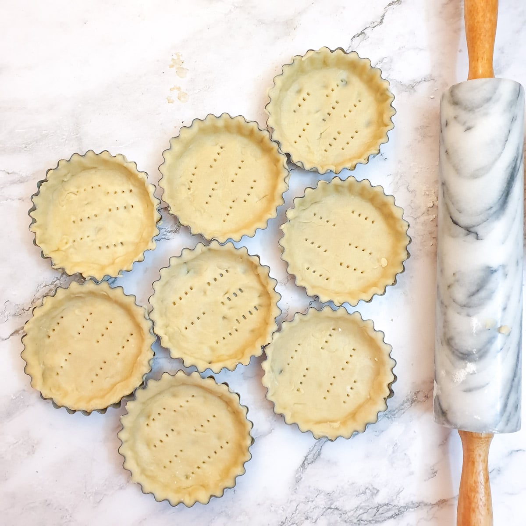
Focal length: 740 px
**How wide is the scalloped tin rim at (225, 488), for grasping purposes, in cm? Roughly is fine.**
Best guess: 10 centimeters.

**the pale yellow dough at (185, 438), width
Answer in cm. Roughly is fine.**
Somewhere near 10 centimeters.

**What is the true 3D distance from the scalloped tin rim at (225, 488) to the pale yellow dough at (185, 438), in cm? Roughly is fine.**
Roughly 5 centimeters in a straight line.

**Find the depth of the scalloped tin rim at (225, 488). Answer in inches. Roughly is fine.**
22 inches or so.

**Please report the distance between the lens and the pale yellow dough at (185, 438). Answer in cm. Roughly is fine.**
Roughly 55 centimeters.

